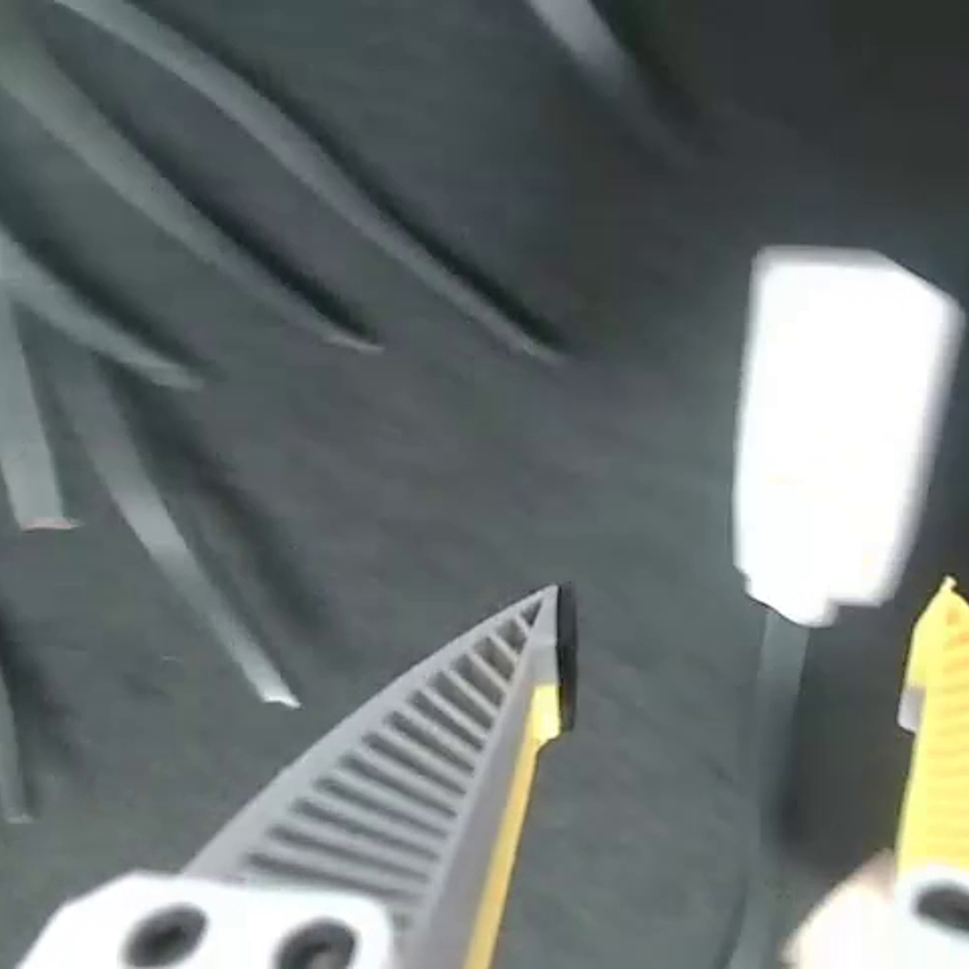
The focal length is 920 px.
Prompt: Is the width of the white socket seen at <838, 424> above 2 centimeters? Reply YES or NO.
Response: YES

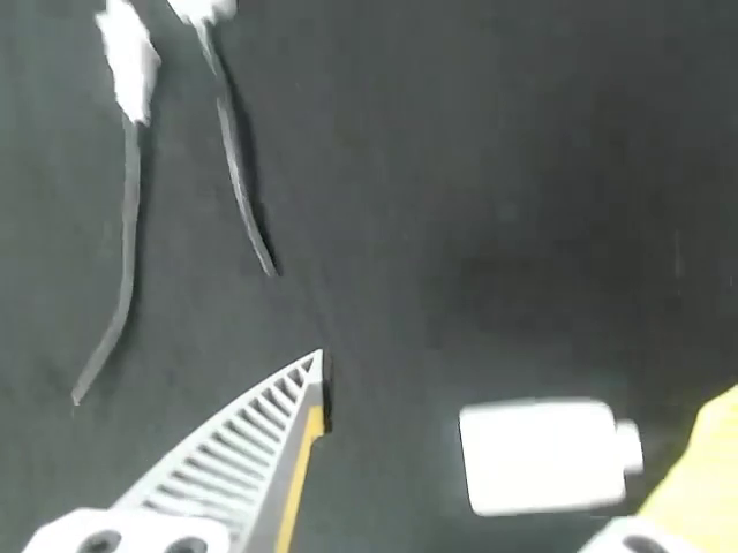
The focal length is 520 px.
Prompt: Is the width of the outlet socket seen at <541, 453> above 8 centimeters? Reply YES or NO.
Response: NO

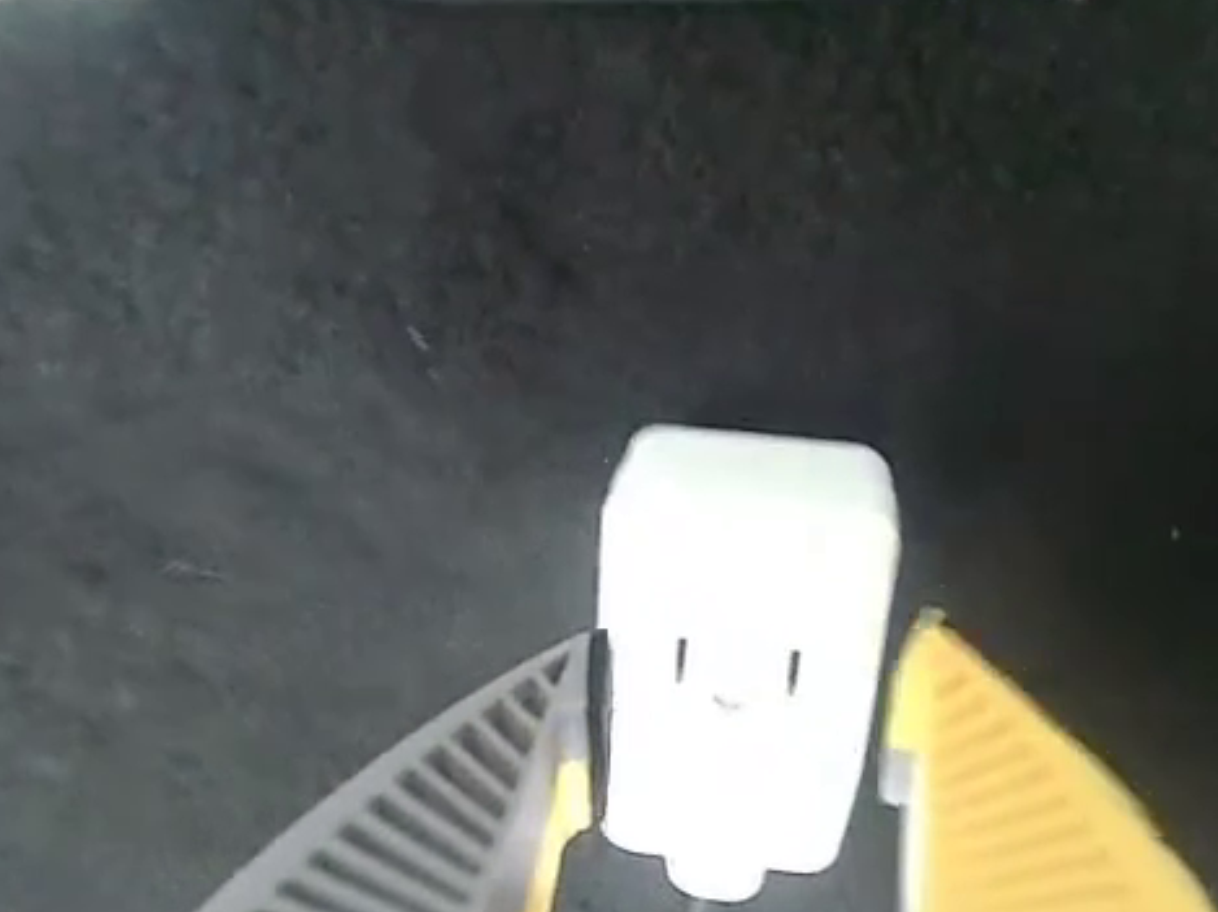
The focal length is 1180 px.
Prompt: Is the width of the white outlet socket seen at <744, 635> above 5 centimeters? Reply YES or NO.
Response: NO

